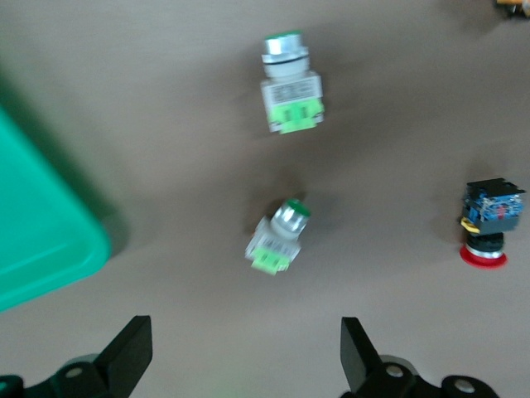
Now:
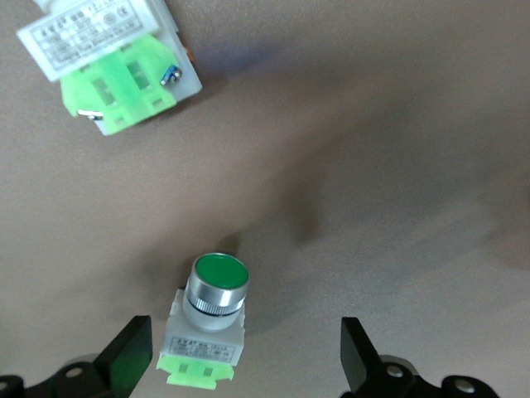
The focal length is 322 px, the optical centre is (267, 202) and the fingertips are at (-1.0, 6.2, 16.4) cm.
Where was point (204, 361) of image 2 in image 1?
[276, 256]
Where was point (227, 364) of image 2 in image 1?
[287, 260]
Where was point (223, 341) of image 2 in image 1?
[289, 245]
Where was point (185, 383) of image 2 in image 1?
[260, 269]
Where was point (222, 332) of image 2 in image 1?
[289, 241]
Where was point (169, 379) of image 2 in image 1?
[252, 264]
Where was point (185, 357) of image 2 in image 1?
[267, 252]
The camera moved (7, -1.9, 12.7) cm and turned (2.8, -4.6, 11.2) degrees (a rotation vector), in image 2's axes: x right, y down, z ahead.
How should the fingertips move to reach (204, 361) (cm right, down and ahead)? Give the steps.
Same point in image 1: (276, 256)
Lens distortion: small
Corrected for the turn = (276, 256) rotated by (-2.8, 4.6, -11.2) degrees = (314, 267)
Shift in x = 314 - 204 = 110 px
Pixels from centre = 314 - 267 = 47 px
Depth = (focal length * move right - pixels from centre * move ahead) / shift = (322 * 7 - 47 * 12.7) / 110 = (2254 - 596.9) / 110 = 1657.1 / 110 = 15.1 cm
Right of the camera = (x - centre x) * depth / focal length = (204 - 267) * 15.1 / 322 = -3.0 cm
Down from the camera = (y - centre y) * depth / focal length = (361 - 202) * 15.1 / 322 = 7.5 cm
From the fingertips = (right, down, depth) - fingertips = (-3.0, 7.5, 15.1) - (-1.0, 6.2, 16.4) = (-2.0, 1.3, -1.3) cm
If I closed now, would that point be between the fingertips? maybe
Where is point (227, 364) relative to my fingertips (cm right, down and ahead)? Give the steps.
Same point in image 1: (287, 260)
Lens distortion: small
Corrected for the turn = (287, 260) rotated by (-2.8, 4.6, -11.2) degrees = (326, 269)
Shift in x = 326 - 227 = 99 px
Pixels from centre = 326 - 267 = 59 px
Depth = (focal length * move right - pixels from centre * move ahead) / shift = (322 * 7 - 59 * 12.7) / 99 = (2254 - 749.3) / 99 = 1504.7 / 99 = 15.2 cm
Right of the camera = (x - centre x) * depth / focal length = (227 - 267) * 15.2 / 322 = -1.9 cm
Down from the camera = (y - centre y) * depth / focal length = (364 - 202) * 15.2 / 322 = 7.6 cm
From the fingertips = (right, down, depth) - fingertips = (-1.9, 7.6, 15.2) - (-1.0, 6.2, 16.4) = (-0.9, 1.4, -1.2) cm
If I closed now, would that point be between the fingertips? maybe
